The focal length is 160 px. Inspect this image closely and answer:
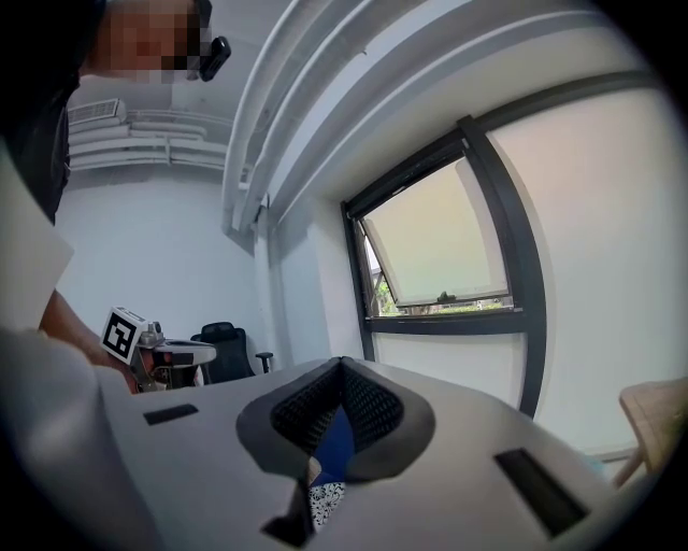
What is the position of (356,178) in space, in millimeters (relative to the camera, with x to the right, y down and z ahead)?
(63, -573, 868)

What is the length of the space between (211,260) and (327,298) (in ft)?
4.043

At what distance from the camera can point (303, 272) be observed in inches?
42.30

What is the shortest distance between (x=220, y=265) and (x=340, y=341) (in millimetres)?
1316

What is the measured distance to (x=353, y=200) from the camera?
1.051 m

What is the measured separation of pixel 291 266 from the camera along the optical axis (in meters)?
1.218

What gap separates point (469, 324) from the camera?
1.879 feet

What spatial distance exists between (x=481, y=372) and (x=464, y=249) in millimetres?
584

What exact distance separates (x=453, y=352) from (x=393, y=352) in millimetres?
348

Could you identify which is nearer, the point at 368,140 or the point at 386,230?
the point at 368,140

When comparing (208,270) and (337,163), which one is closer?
(337,163)

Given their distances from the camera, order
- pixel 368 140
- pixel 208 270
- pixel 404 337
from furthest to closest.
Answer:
pixel 208 270 > pixel 404 337 > pixel 368 140

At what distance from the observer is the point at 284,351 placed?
4.363ft

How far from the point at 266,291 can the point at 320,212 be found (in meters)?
0.826

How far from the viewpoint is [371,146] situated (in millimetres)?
644

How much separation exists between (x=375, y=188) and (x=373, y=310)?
76.8 centimetres

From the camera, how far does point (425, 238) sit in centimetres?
81.9

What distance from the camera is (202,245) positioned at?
48.26 inches

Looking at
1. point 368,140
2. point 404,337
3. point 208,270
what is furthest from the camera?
point 208,270

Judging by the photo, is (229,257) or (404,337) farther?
(229,257)

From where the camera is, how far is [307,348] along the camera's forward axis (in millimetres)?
1122

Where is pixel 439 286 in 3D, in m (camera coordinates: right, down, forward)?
(0.498, 0.058, 0.797)

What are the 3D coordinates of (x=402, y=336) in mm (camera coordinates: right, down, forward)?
(322, 341, 862)
